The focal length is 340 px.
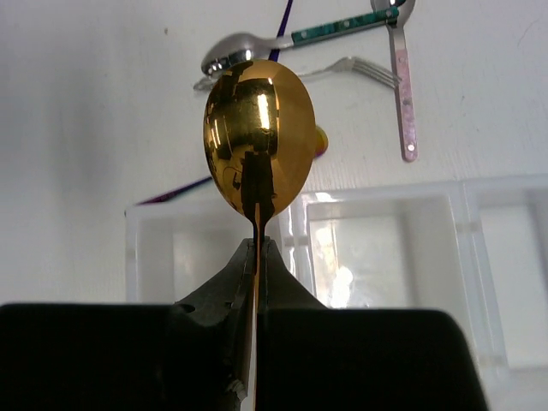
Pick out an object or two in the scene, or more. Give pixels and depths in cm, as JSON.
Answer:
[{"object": "fork", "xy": [351, 68], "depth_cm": 34.4}, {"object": "teal-handled spoon", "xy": [300, 38], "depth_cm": 34.0}]

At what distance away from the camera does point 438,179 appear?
32.1 centimetres

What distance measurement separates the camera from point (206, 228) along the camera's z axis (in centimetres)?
31.5

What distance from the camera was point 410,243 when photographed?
302 mm

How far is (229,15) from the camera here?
35.9cm

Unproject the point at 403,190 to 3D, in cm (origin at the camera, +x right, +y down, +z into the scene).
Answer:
(9.3, -1.4, 24.2)

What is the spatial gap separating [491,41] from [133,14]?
383mm

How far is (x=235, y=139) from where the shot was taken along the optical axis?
11.5cm

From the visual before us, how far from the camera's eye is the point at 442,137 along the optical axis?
0.329 m

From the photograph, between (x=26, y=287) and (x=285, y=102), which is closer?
(x=285, y=102)

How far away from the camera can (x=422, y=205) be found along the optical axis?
0.251 metres

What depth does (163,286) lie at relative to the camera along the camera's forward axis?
0.285 meters

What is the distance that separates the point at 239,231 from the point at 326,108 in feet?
0.496

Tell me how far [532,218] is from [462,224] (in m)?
0.129

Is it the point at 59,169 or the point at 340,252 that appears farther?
the point at 59,169

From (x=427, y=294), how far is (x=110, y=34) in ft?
1.339

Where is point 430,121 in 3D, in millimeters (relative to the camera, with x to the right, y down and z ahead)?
(155, -89, 332)

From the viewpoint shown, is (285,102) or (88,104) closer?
(285,102)
